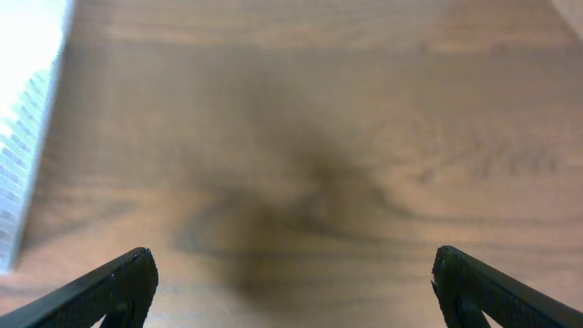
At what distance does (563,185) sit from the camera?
1.031 feet

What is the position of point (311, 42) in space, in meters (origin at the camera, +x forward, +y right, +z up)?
(0.353, 0.027, 0.144)

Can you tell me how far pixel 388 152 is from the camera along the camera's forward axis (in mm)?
300

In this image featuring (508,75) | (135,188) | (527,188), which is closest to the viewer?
(135,188)

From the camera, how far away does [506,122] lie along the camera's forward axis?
34.3 centimetres

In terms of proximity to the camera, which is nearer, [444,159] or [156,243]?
[156,243]

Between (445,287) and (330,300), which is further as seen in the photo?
(330,300)

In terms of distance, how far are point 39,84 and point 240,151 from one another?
0.613ft

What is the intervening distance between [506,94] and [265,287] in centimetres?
36.7

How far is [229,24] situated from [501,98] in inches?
13.48

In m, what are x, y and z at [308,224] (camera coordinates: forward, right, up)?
(0.255, 0.017, -0.053)

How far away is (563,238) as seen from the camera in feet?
0.94

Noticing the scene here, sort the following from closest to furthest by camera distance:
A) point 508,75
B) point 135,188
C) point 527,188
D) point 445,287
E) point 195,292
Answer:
point 445,287
point 195,292
point 135,188
point 527,188
point 508,75

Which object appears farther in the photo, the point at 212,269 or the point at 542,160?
the point at 542,160

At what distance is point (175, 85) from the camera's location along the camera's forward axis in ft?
0.98

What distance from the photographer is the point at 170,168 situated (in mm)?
258

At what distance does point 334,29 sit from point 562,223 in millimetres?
323

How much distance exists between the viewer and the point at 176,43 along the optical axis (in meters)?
0.32

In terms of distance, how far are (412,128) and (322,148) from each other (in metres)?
0.11

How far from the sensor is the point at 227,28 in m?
0.34

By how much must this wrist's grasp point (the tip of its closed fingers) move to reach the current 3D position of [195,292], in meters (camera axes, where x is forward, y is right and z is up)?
(0.124, -0.069, -0.062)

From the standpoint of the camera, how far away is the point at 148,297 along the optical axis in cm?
9.3

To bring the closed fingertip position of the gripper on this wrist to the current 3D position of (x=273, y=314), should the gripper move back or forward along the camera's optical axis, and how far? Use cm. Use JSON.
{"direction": "forward", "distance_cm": 12.5}

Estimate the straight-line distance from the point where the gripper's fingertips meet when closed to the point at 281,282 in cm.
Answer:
14.9

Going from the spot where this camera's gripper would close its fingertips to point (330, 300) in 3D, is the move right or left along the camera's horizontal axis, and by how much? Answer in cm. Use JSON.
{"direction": "right", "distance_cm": 3.3}

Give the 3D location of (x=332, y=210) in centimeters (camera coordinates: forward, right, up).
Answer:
(26.4, 3.9, -4.2)

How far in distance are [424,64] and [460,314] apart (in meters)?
0.35
